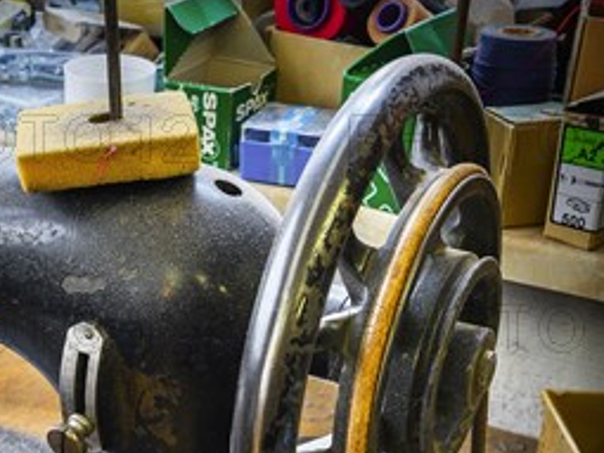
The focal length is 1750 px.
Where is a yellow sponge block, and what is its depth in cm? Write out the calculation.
Position in the image: (107, 143)
Opposite edges: (17, 152), (197, 131)
Span in the image = √((197 - 17)² + (152 - 131)²) = 181 px
Actual span ≈ 8.1 cm
Depth = focal length · actual span / span in the image = 1750 · 8.1 / 181 = 78.3 cm
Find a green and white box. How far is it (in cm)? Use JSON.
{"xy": [219, 69], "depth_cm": 118.2}
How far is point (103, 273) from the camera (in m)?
0.775
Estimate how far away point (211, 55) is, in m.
1.180
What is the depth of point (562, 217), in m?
1.017
